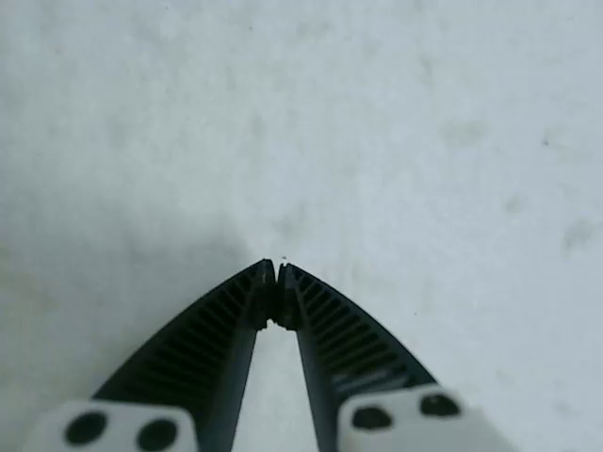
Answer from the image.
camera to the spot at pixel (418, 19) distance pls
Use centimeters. 18.6 centimeters
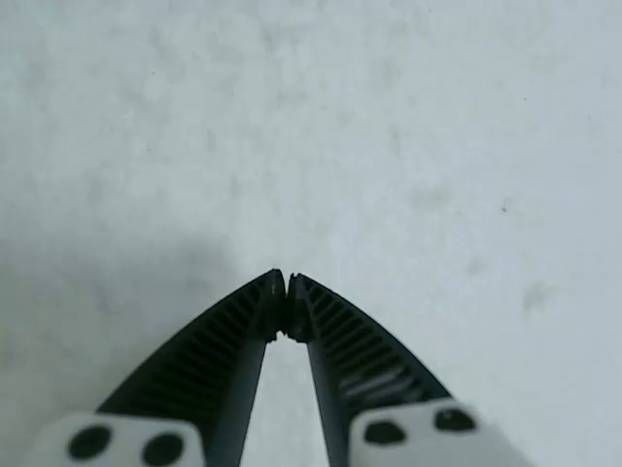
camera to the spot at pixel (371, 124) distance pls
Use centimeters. 20.2 centimeters
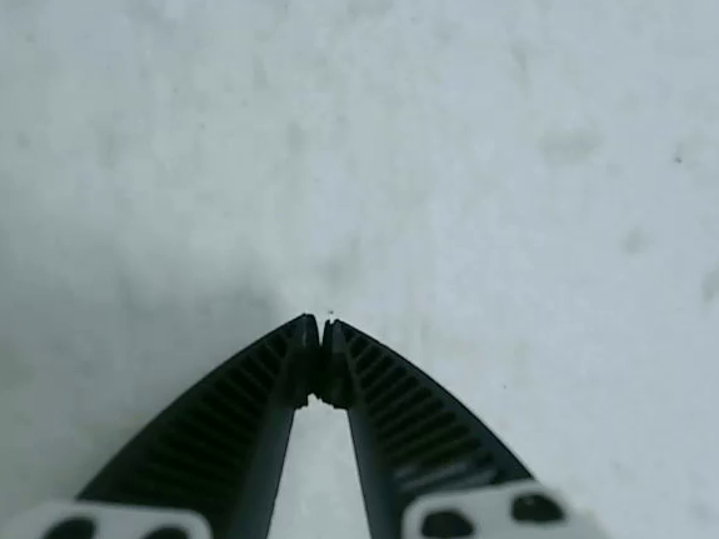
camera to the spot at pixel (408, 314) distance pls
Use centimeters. 17.6 centimeters
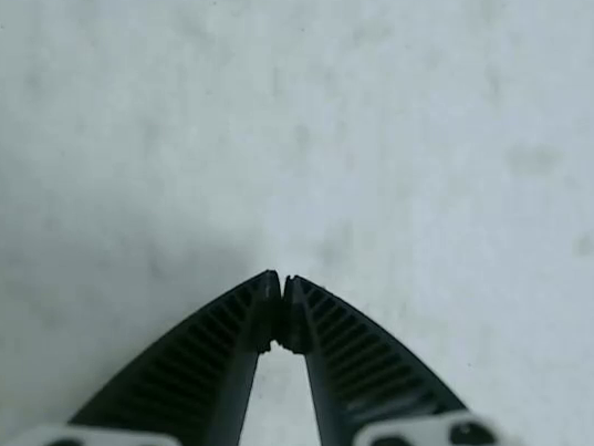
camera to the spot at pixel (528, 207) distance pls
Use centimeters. 19.2 centimeters
